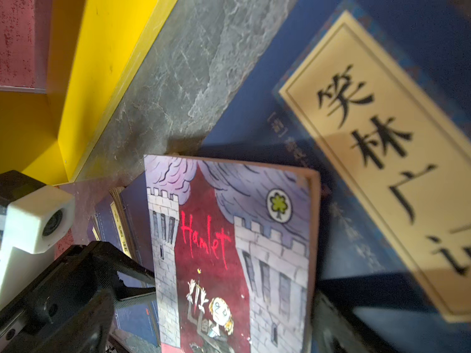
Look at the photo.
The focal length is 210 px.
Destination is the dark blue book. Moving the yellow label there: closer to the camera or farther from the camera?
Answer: farther
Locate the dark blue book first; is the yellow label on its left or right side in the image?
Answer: right
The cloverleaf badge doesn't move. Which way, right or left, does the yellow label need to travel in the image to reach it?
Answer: left
